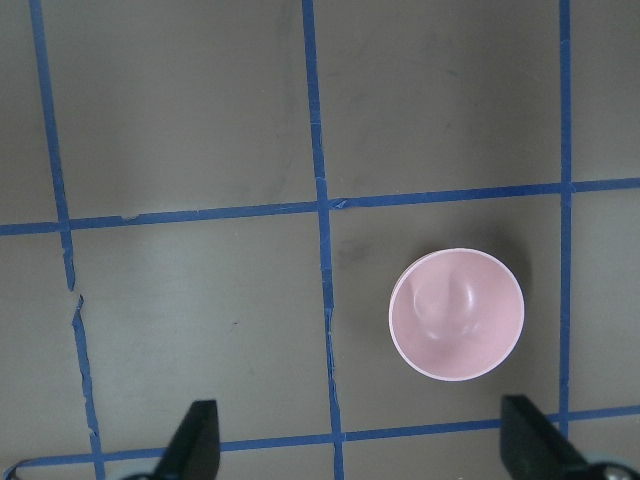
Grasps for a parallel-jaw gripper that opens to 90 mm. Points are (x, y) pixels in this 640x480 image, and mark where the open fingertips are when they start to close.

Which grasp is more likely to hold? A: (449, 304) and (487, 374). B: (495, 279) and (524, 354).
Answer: A

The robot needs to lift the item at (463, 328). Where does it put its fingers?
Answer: [[454, 303], [502, 253]]

